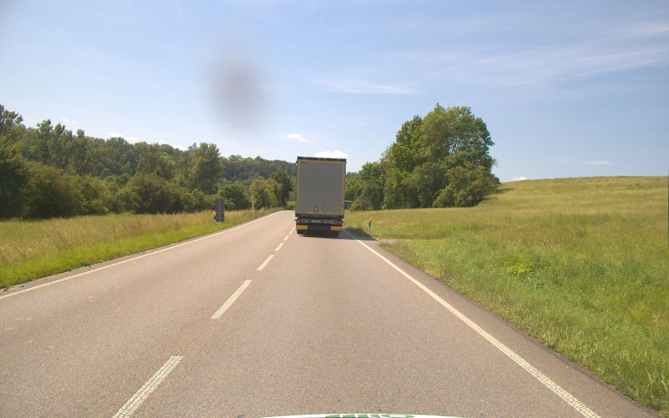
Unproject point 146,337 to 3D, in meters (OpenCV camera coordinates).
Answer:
(-2.27, 1.47, 6.60)

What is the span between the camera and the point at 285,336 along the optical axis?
265 inches

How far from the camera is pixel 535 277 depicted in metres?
13.0

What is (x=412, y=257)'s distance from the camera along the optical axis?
704 inches

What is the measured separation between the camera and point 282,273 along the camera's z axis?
13.0 m

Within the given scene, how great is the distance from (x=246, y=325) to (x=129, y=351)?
174 cm

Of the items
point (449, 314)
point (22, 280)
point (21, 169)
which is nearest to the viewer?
point (449, 314)

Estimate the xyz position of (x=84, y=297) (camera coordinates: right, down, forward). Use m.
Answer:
(-4.17, 1.43, 9.20)

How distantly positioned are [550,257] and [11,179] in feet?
179

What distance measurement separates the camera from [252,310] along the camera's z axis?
8.41 metres

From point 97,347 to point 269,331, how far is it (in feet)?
6.51

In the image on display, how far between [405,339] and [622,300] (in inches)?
227

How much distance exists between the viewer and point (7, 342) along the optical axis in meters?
6.14

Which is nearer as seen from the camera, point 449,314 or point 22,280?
point 449,314

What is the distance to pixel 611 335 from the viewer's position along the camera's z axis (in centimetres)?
715

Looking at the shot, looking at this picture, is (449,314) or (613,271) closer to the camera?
(449,314)

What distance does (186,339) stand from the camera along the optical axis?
21.4 feet

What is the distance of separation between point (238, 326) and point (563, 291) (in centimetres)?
720

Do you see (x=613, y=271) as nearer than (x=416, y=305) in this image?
No

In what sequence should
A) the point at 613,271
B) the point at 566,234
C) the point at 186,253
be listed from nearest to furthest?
the point at 613,271, the point at 186,253, the point at 566,234

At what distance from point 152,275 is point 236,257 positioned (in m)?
4.54

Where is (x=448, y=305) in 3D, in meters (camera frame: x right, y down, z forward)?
(1.77, 1.56, 9.19)

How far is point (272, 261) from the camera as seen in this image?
1571 centimetres
